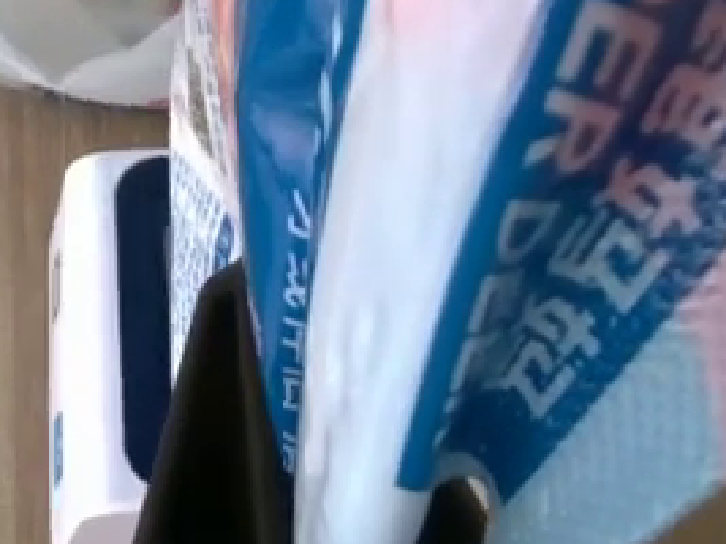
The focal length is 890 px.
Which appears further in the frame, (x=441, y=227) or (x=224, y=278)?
(x=224, y=278)

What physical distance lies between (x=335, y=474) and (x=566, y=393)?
0.018 meters

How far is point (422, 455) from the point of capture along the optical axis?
64 mm

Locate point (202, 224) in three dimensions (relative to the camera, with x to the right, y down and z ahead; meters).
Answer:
(-0.022, -0.007, 0.121)

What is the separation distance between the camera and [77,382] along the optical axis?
20.1 cm

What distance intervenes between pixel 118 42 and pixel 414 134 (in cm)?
19.4

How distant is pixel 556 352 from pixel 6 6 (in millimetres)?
206

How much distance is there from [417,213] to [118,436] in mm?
147

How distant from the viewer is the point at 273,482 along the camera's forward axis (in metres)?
0.082

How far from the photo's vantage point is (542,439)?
65 millimetres

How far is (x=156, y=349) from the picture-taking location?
201mm

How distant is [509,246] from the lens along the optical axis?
2.24 inches

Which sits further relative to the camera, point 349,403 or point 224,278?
point 224,278

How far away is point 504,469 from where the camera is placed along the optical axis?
67 mm

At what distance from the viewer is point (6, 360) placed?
244 mm

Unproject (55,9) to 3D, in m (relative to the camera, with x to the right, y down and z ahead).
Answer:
(-0.081, -0.070, 0.230)

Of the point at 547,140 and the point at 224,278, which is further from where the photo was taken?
the point at 224,278

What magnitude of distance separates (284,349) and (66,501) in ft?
0.462

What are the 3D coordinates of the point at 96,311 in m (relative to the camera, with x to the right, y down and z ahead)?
(-0.063, 0.009, 0.203)

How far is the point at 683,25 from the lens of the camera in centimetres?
5.3
